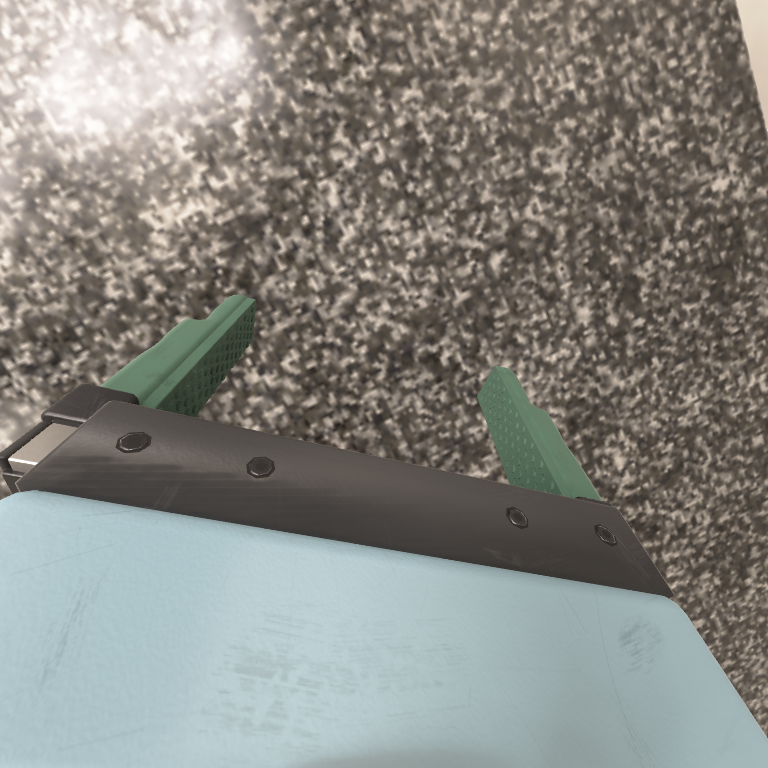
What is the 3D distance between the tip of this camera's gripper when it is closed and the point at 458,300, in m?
0.089

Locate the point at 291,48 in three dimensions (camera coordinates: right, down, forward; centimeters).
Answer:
(-5.2, -18.8, 18.4)

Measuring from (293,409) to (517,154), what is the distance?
21.3cm

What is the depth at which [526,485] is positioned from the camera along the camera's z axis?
11.2cm

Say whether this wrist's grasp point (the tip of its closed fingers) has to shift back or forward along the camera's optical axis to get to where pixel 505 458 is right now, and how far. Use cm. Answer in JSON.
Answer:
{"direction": "back", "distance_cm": 2.4}

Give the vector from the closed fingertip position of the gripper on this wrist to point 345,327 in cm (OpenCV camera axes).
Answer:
(-2.1, -2.1, 5.5)

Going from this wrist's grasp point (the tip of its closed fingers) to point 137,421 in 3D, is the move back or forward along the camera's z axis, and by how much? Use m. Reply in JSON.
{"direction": "back", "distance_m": 0.094}

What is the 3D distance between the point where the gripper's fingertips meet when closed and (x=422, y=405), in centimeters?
7.9

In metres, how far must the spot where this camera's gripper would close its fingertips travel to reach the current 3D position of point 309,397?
0.077

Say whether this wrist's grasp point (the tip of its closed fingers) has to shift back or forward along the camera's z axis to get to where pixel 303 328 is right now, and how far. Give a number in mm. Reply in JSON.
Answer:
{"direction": "forward", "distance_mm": 52}

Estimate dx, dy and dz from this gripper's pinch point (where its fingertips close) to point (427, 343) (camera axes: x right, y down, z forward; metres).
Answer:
(0.032, -0.012, 0.062)

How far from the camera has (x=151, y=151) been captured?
18.3cm

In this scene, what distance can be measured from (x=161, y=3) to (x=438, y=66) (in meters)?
0.153

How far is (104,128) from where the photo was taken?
179 mm

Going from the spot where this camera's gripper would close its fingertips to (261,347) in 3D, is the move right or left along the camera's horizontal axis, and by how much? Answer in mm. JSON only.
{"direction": "left", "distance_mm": 73}

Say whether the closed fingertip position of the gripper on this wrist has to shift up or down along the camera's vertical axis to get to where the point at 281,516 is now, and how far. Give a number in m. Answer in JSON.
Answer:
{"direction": "down", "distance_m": 0.036}

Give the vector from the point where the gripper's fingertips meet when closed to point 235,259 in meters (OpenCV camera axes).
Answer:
(-0.085, -0.059, 0.043)

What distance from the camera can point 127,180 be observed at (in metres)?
0.184

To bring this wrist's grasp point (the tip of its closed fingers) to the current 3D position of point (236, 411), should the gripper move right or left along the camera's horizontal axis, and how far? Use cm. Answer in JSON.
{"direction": "left", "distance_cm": 9.0}

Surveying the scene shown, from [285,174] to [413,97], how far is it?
0.088 meters
